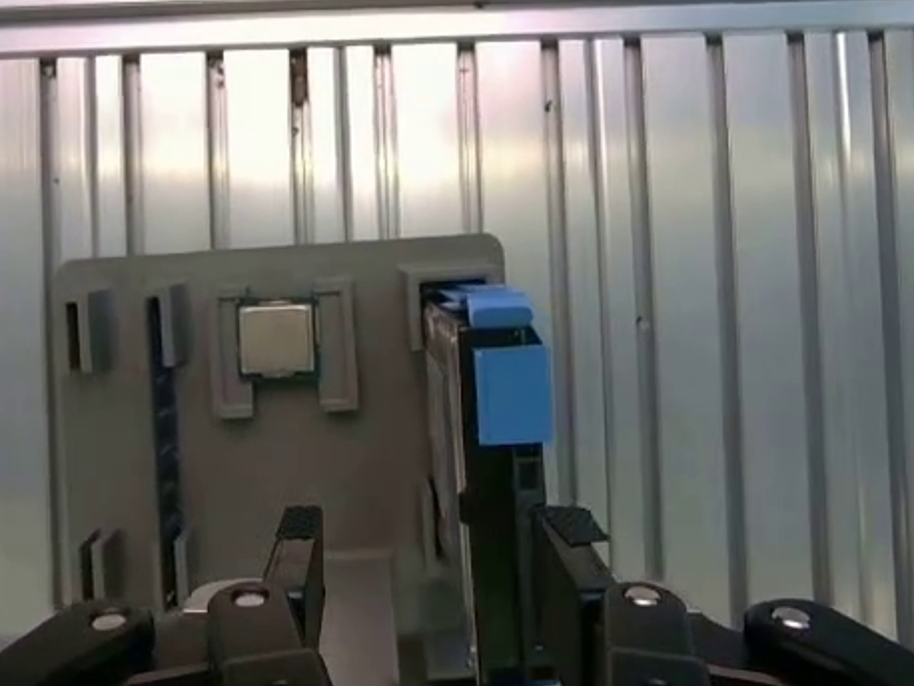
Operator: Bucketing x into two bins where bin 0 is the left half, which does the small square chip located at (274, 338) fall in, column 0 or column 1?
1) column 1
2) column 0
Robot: 2) column 0
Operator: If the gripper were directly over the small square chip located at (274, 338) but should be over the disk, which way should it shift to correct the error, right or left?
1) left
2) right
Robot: 2) right
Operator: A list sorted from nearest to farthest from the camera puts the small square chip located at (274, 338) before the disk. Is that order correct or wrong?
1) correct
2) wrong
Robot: 2) wrong
